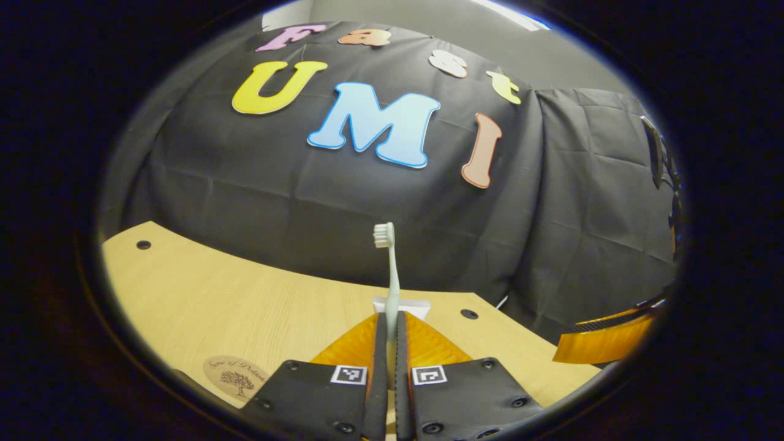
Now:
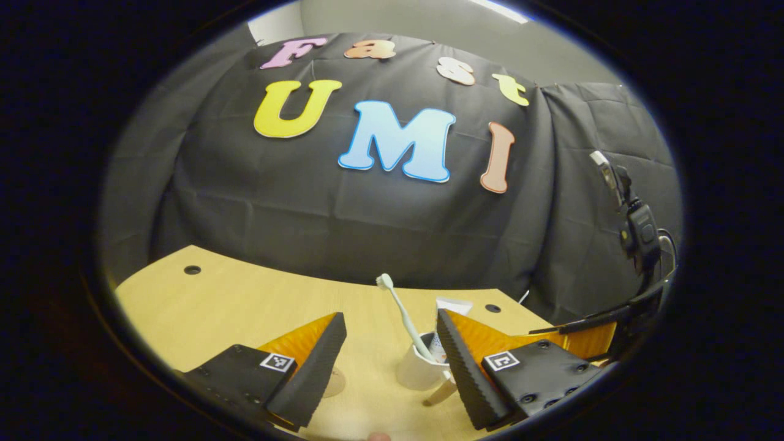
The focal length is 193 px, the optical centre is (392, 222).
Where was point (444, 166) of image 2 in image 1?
[423, 151]
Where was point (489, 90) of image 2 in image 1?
[481, 85]
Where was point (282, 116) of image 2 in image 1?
[260, 93]
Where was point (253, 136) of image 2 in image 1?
[229, 113]
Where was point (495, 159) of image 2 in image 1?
[479, 151]
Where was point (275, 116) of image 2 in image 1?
[254, 93]
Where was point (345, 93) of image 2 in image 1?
[329, 74]
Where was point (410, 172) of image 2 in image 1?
[384, 154]
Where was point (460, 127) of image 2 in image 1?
[445, 114]
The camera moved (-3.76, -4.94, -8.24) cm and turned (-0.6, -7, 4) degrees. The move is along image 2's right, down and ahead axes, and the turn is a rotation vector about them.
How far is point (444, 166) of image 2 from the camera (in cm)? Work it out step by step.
Match in image 1: (423, 151)
Lens distortion: too large to triangulate
Estimated depth ≈ 69.2 cm
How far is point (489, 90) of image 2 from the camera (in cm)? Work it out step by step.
Match in image 1: (481, 85)
Lens distortion: too large to triangulate
Estimated depth ≈ 65.4 cm
